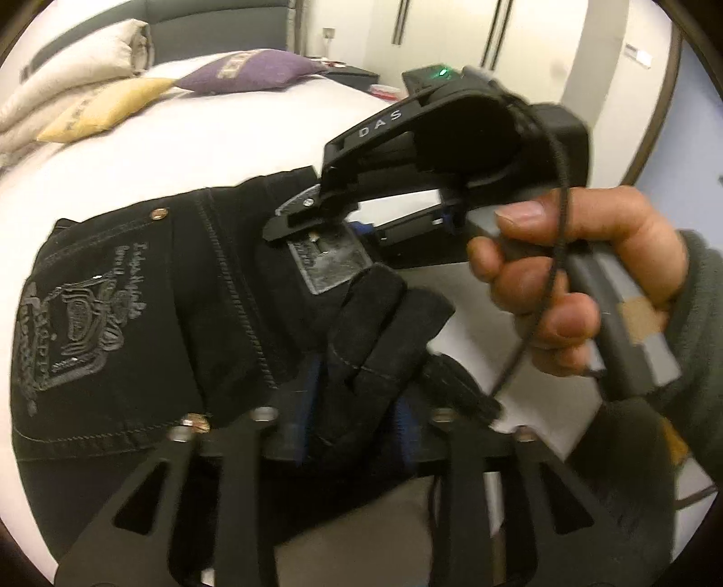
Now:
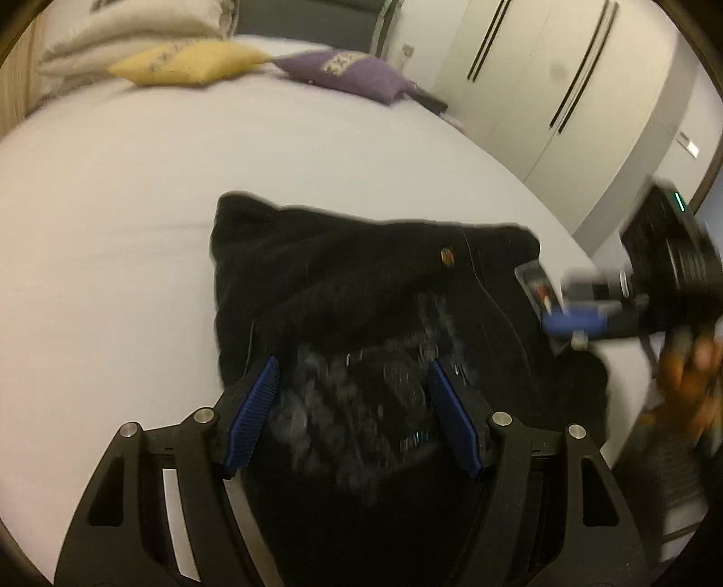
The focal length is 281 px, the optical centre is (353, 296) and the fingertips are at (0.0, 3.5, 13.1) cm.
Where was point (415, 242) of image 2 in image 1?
[140, 210]
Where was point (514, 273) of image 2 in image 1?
[275, 212]
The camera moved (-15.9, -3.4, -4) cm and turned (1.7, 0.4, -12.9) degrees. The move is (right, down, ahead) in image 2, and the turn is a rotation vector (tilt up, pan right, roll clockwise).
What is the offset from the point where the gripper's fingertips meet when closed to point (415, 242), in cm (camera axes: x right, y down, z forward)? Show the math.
In image 1: (140, 210)
Lens distortion: too large to triangulate
Estimated depth ≈ 18.0 cm
Right of the camera ≈ 4.1 cm
Down from the camera ≈ -3.6 cm
Offset = (right, down, depth) - fingertips = (4.1, -3.6, 18.0) - (0.0, 3.5, 13.1) = (4.1, -7.1, 4.9) cm
Between the fingers? no
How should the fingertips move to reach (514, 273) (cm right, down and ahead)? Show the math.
In image 1: (275, 212)
Lens distortion: too large to triangulate
Estimated depth ≈ 19.5 cm
Right of the camera ≈ 12.7 cm
Down from the camera ≈ -1.8 cm
Offset = (right, down, depth) - fingertips = (12.7, -1.8, 19.5) - (0.0, 3.5, 13.1) = (12.7, -5.3, 6.4) cm
Between the fingers? no
